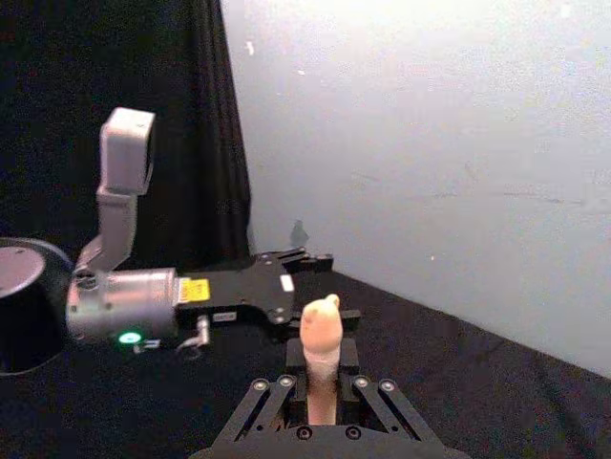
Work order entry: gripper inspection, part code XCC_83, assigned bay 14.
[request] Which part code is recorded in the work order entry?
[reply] XCC_83
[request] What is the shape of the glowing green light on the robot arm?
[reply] Round or oval
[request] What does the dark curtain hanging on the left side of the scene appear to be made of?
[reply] It appears to be made of black fabric.
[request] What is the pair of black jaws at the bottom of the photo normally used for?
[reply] Gripping and holding objects
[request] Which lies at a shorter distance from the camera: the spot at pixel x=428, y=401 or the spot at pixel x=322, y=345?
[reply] spot at pixel x=322, y=345
